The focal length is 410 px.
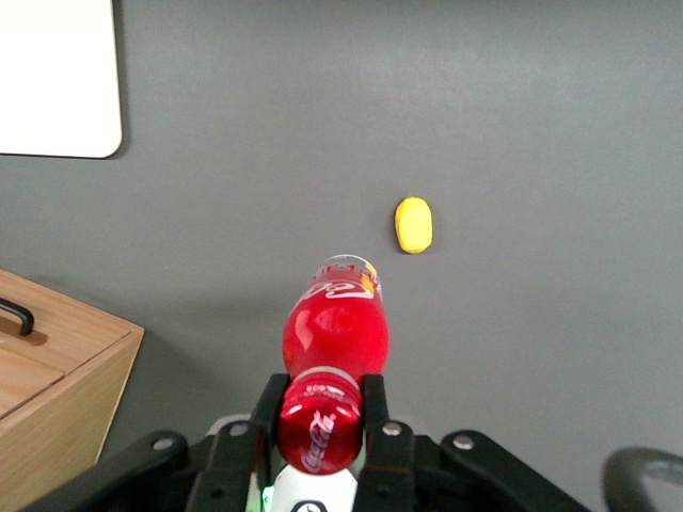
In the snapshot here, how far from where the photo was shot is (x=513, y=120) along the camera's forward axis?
586mm

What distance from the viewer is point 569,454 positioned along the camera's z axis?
0.708 metres

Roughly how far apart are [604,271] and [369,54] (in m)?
0.483

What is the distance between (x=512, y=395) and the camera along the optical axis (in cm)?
68.3

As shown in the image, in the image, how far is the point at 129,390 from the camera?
685 mm

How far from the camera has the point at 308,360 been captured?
0.163 metres

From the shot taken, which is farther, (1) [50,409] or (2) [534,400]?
(2) [534,400]

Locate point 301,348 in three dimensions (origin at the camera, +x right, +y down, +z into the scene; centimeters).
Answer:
(-1.9, 3.8, 17.1)

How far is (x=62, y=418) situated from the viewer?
1.610ft

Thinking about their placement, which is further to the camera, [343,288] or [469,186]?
[469,186]

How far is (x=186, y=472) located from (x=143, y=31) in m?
0.645

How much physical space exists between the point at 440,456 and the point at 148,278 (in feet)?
2.077

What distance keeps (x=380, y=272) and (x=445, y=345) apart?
0.162m

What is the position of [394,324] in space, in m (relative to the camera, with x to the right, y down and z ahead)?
(0.076, 0.109, 0.656)

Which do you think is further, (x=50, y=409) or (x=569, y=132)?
(x=569, y=132)

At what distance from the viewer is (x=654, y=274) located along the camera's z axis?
2.087 ft

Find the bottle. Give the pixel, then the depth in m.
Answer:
(333, 325), 0.174 m

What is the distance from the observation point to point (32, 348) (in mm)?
507
